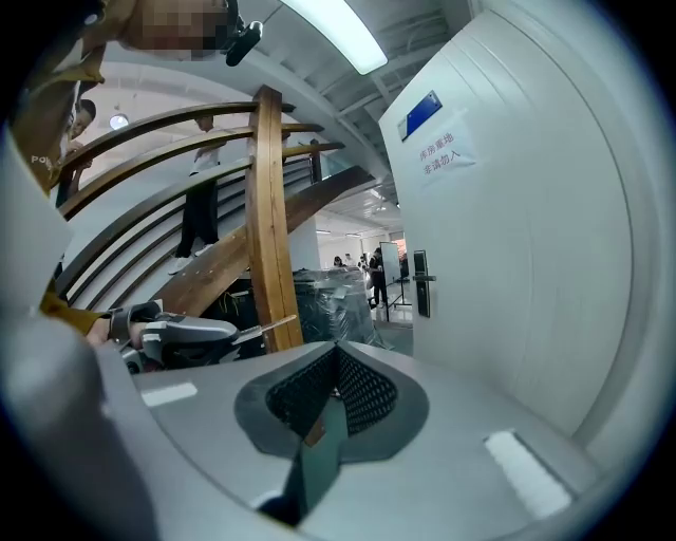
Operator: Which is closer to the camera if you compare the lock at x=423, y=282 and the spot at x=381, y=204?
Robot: the lock at x=423, y=282
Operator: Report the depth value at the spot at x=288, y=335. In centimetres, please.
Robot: 71.0cm
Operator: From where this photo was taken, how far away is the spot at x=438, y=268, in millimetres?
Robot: 632mm
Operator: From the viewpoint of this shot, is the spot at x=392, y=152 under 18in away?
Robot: no
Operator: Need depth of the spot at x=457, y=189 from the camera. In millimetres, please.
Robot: 478mm
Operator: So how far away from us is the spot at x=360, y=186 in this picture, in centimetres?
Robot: 240.1cm
